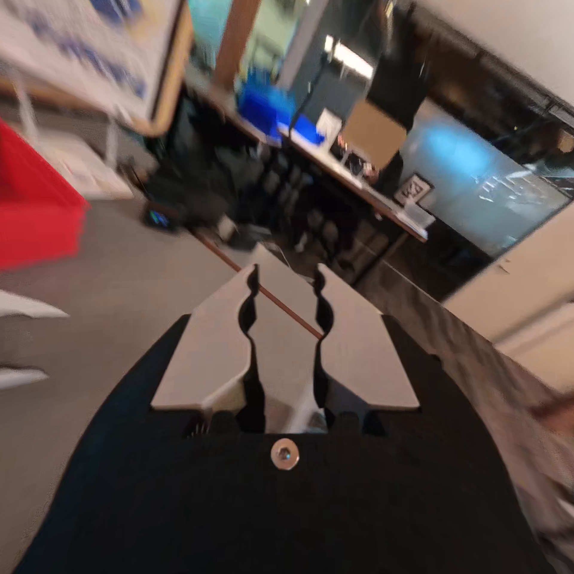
Give the depth of the point at (75, 351) relative to the camera. Answer: around 30.1 cm
what is distance of the point at (320, 390) to the camera Answer: around 8.0 cm
Which is closer: the point at (372, 91), the point at (29, 344)? Answer: the point at (29, 344)
